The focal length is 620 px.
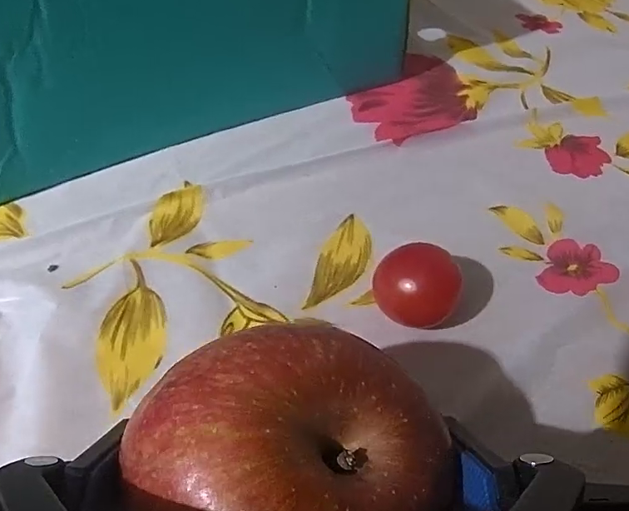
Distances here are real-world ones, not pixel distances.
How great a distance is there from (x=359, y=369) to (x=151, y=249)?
119 mm

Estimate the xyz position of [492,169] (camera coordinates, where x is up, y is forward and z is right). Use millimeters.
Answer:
(36, 249, 74)

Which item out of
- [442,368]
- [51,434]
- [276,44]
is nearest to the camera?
[51,434]

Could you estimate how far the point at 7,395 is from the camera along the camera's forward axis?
0.557ft

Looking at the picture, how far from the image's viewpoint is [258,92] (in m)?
0.26

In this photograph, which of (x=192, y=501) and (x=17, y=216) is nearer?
(x=192, y=501)

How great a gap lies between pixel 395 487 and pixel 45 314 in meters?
0.14

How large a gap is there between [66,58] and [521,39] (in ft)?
0.83

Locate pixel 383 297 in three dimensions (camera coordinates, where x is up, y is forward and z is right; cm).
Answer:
(-1.3, 18.8, 2.1)

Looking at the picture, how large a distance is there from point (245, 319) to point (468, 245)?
0.274ft

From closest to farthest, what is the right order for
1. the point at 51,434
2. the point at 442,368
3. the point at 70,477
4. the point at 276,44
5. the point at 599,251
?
1. the point at 70,477
2. the point at 51,434
3. the point at 442,368
4. the point at 599,251
5. the point at 276,44

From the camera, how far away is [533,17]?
1.175ft

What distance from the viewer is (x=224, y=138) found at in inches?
10.09

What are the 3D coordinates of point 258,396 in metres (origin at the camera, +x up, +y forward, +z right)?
(-0.025, 0.107, -0.010)

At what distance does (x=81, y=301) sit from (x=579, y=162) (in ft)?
0.69

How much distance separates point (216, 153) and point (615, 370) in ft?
0.56

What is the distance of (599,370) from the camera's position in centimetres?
18.3

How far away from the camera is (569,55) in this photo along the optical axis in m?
0.33

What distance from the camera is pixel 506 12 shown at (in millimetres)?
360

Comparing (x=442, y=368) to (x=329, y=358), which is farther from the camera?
(x=442, y=368)

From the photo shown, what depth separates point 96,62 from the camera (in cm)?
20.8

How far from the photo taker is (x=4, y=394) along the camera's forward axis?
17.0 cm

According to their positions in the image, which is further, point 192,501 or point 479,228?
point 479,228
